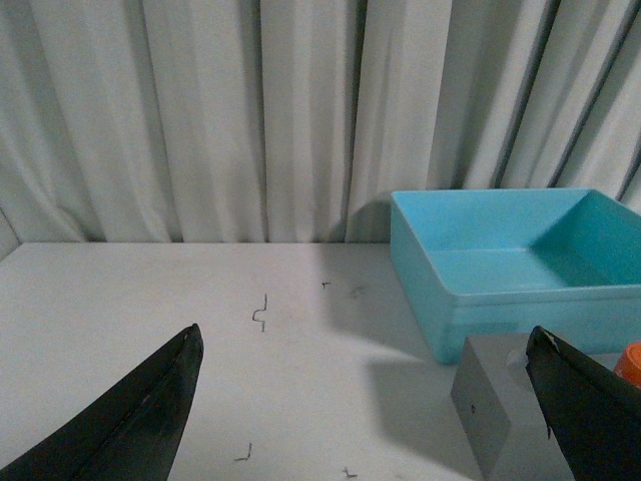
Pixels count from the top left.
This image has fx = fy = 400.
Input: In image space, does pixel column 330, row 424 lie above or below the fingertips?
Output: Below
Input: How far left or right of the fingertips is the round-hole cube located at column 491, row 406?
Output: 4.9 inches to the right
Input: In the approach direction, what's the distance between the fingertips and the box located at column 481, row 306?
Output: 8.6 inches
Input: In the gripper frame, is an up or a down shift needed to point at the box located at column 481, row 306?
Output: Down
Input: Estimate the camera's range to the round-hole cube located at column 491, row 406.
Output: 12.2 inches
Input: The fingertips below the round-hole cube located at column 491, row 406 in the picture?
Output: No
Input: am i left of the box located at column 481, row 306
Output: Yes
